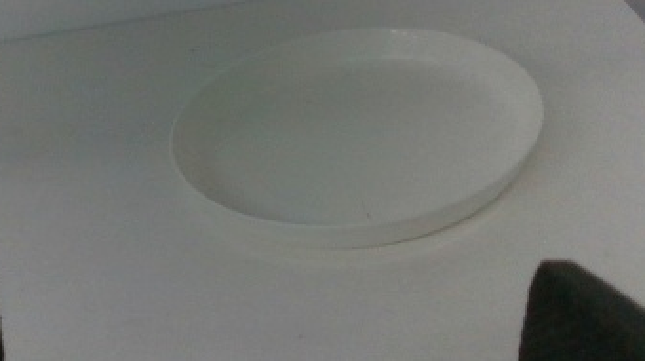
Q1. Is the gripper to the left of the white bowl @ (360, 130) in the image?
A1. Yep.

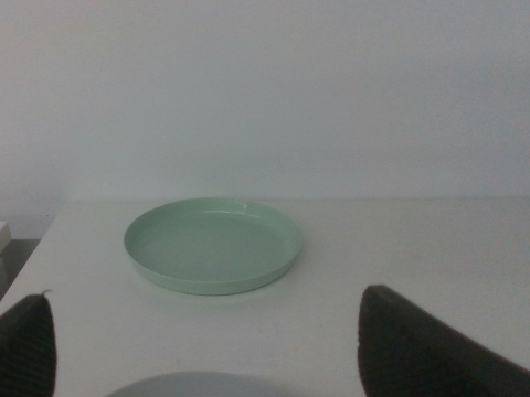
Q2. Is the gripper to the left of the green bowl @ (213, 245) in the image?
A2. Yep.

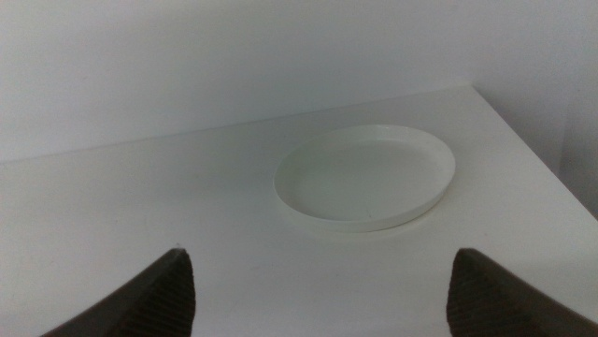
Q3. Is the gripper to the left of the white bowl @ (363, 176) in the image?
A3. Yep.

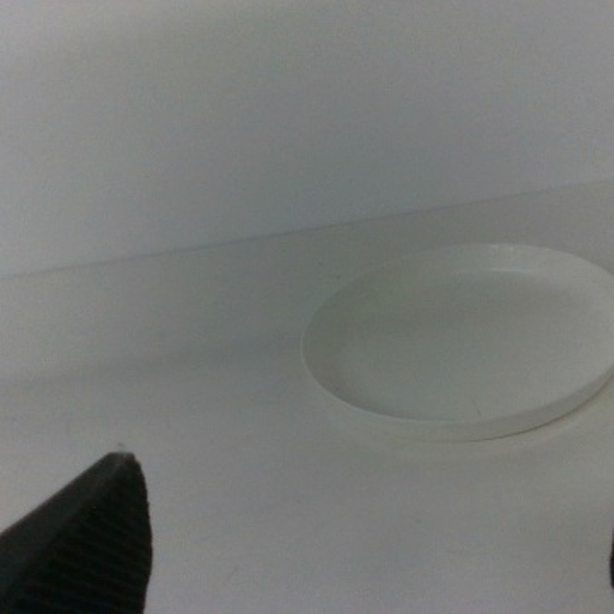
Q4. Is the gripper to the left of the white bowl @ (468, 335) in the image?
A4. Yep.

